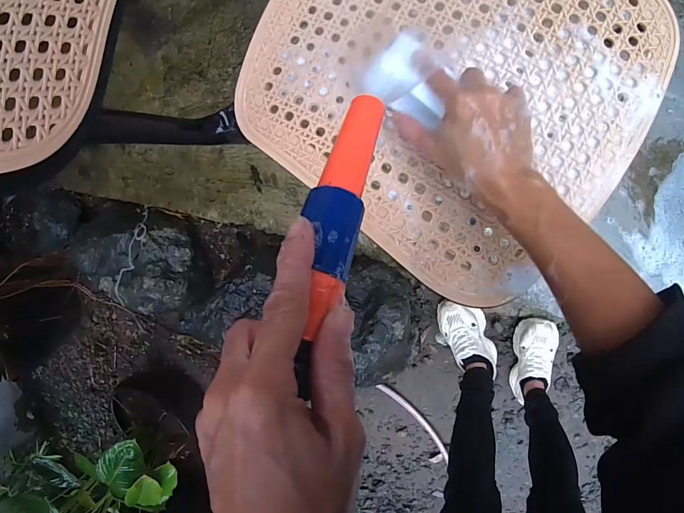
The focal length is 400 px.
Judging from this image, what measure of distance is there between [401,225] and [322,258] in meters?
0.196

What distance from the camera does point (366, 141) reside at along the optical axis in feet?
0.696

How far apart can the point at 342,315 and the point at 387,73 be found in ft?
0.769

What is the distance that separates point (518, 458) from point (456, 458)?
1.739 ft

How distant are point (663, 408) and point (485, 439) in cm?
60.4

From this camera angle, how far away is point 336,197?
0.629 feet

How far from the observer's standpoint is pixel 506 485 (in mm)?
1054

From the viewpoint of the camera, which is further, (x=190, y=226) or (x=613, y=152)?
(x=190, y=226)

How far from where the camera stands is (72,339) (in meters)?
1.389

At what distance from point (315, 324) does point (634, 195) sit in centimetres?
78.9

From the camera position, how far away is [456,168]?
0.280 meters

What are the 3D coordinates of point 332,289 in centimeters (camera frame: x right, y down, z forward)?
(-0.4, 1.4, 17.5)

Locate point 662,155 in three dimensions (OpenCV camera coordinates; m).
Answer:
(0.645, -0.236, 0.606)

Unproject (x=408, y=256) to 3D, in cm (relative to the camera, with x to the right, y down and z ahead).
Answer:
(6.0, 0.0, 36.2)

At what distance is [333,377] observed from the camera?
0.504ft

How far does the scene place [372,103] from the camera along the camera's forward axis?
0.219 metres

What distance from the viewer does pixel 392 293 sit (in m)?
0.794

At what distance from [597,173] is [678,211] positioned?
57.8 centimetres

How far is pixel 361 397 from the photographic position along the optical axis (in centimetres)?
109.9
